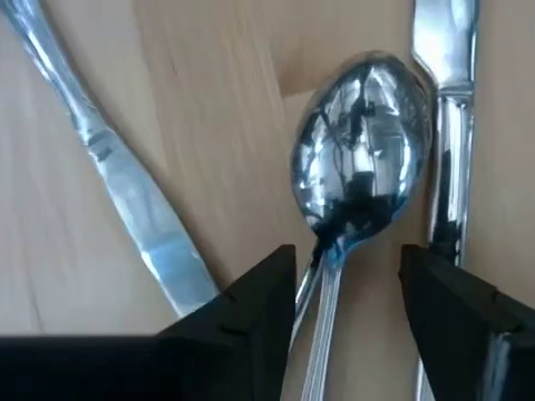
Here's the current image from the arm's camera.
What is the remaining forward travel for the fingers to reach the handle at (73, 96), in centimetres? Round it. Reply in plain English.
Along the gripper's pointing direction, the handle at (73, 96) lies ahead of the fingertips by 4 centimetres.
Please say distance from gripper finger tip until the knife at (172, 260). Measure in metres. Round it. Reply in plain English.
The knife at (172, 260) lies roughly 0.06 metres from the fingertips.
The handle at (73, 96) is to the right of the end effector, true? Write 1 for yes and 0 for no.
0
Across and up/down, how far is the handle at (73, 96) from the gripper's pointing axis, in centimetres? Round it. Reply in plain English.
To line the gripper up with the handle at (73, 96) in its own frame, it should move 10 centimetres left and 4 centimetres up.
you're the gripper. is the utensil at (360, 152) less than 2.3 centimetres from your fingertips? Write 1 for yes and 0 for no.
0
